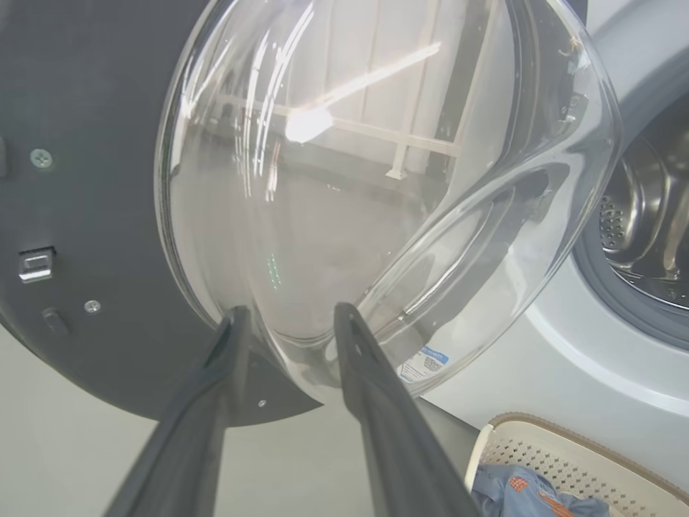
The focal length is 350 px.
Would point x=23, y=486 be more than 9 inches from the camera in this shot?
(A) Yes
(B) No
(A)
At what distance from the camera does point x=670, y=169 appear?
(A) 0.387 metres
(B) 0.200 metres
(A)
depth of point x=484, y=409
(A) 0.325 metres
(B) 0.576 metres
(B)
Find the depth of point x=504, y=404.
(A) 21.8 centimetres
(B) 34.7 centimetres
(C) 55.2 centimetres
(C)
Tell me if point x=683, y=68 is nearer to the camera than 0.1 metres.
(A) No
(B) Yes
(A)
